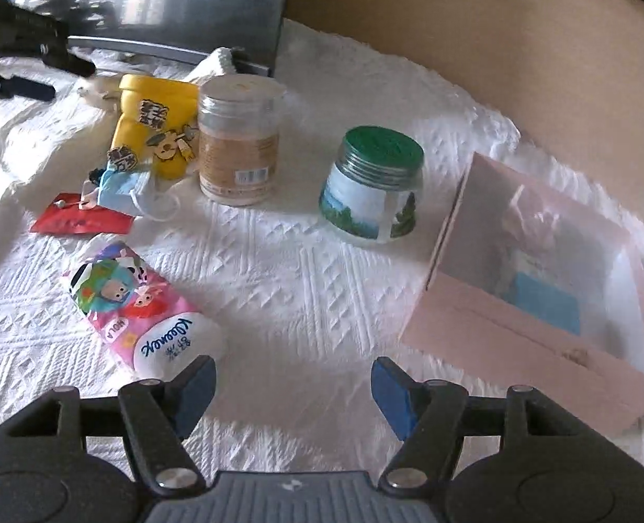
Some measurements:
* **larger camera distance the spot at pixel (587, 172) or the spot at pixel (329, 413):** The spot at pixel (587, 172)
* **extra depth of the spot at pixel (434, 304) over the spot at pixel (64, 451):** 7.0 inches
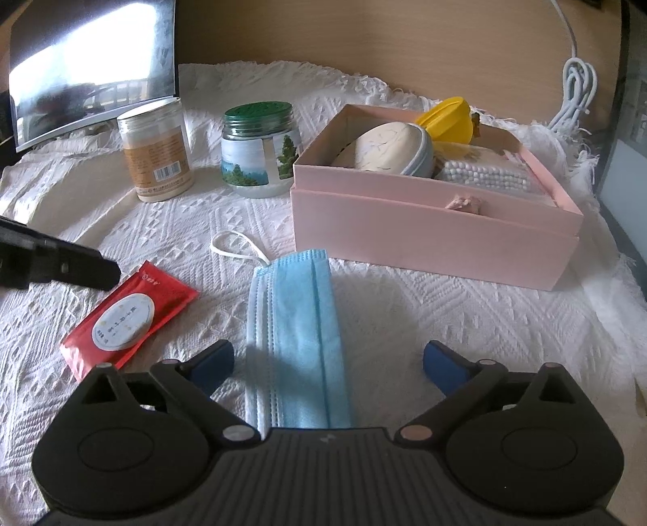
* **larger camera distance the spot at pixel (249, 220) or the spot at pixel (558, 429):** The spot at pixel (249, 220)
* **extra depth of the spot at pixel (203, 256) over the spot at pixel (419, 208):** 1.9 inches
